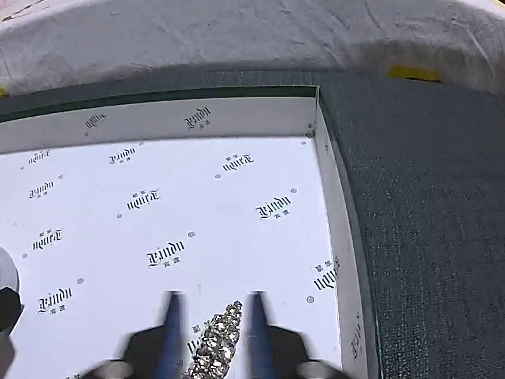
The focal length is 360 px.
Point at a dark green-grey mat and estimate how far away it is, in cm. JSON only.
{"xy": [475, 246], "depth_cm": 15.4}
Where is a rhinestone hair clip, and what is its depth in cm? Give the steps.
Location: (214, 353)
Endpoints: (196, 348), (230, 364)
Apparent size = √((230 - 196)² + (364 - 348)²) = 38 px
True size ≈ 1.4 cm
Depth = focal length · true size / apparent size = 360 · 1.4 / 38 = 13.3 cm
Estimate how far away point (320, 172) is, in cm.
19.5
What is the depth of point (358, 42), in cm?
33.5
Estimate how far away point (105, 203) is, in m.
0.199
